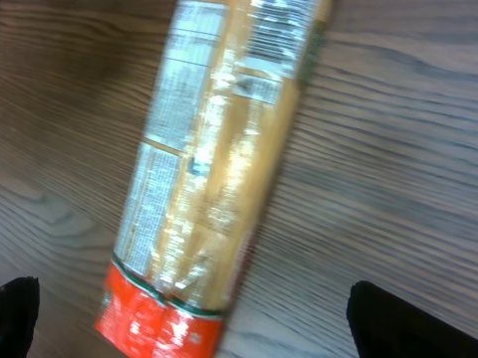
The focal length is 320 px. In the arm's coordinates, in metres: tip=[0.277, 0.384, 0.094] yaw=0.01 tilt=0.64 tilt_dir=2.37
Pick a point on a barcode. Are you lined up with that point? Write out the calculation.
Barcode: pixel (283, 16)
Going straight down, the gripper lands at: (279, 240)
Offset right in the picture ≈ 0.008 m
Offset up in the picture ≈ 0.114 m
Picture right, in the arm's axes = (cos(yaw), sin(yaw)) = (cos(0.01), sin(0.01)) = (1.000, 0.010)
Picture up, in the arm's axes = (-sin(yaw), cos(yaw)) = (-0.010, 1.000)
Move = offset right × picture right + offset up × picture up = 0.008 × (1.000, 0.010) + 0.114 × (-0.010, 1.000) = (0.007, 0.114) m
Target = tip + move = (0.277, 0.384) + (0.007, 0.114) = (0.284, 0.498) m
Length of the move = √(0.007² + 0.114²) = 0.114 m
Lined up (within 0.02 m)? 0.114 ≥ 0.02, so no
